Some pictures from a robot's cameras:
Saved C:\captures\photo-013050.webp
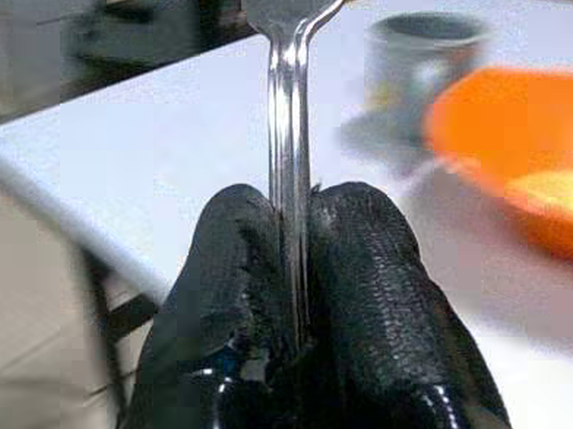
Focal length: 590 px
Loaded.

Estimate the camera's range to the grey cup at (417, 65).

38.2 cm

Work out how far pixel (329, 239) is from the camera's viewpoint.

7.8 cm

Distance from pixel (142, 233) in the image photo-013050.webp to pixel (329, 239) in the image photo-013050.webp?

28.3 cm

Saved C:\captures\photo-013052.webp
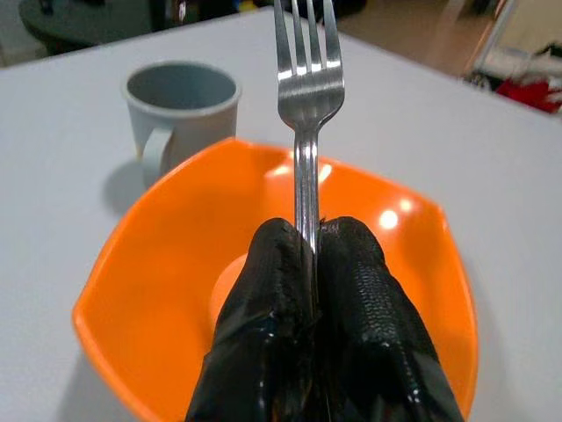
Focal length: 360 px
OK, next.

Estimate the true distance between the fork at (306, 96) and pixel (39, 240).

20.7 cm

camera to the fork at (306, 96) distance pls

12.0 cm

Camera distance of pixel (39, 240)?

23.0 cm

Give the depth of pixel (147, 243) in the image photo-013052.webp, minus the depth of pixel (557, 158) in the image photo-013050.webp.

-20.1 cm

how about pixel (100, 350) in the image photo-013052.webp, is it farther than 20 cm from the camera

no

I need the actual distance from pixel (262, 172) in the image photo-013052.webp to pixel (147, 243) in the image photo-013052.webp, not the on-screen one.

8.4 cm

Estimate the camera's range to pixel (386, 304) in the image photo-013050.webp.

6.5 cm

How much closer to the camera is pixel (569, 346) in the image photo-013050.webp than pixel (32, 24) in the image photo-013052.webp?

69.4 cm

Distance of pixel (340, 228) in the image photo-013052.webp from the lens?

8.7 cm

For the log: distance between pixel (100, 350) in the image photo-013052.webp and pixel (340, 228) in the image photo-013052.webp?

10.2 cm

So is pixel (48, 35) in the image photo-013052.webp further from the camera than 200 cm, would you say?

no

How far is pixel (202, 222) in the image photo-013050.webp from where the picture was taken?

8.5 cm

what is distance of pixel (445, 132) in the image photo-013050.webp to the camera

32.9 cm

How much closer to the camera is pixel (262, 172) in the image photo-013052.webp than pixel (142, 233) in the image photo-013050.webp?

11.7 cm

